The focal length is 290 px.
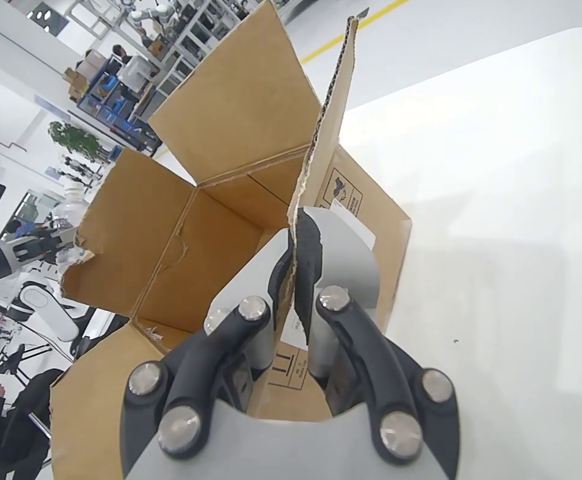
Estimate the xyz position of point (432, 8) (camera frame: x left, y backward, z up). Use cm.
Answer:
(-81.4, -155.7, 133.7)

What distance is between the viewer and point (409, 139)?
428 mm

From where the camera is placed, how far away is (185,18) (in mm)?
4429

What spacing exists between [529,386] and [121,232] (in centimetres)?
51.4

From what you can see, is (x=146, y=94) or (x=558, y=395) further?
(x=146, y=94)

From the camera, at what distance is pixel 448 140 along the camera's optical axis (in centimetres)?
37.6

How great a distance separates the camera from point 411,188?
387 mm

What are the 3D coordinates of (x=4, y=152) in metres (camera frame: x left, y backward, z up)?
(5.767, -5.624, 1.748)

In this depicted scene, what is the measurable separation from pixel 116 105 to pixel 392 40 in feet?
18.00

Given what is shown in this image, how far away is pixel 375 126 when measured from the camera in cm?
49.5

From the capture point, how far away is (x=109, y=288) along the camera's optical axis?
42.9cm

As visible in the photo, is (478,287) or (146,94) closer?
(478,287)

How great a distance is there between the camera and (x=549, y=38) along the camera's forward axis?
1.061 ft

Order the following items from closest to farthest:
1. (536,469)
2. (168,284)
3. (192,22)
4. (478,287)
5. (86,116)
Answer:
(536,469) < (478,287) < (168,284) < (192,22) < (86,116)

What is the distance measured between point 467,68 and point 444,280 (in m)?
0.33

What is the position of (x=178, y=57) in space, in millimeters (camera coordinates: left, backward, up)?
(1907, -4783, 3055)

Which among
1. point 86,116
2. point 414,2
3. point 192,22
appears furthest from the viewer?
point 86,116

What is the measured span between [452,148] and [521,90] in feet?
0.34

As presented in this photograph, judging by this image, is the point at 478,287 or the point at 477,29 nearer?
the point at 478,287

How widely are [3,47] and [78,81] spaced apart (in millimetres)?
1114

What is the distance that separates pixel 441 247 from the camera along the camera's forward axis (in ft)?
1.06

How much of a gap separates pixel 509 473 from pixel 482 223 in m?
0.22

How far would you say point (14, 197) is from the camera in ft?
18.83
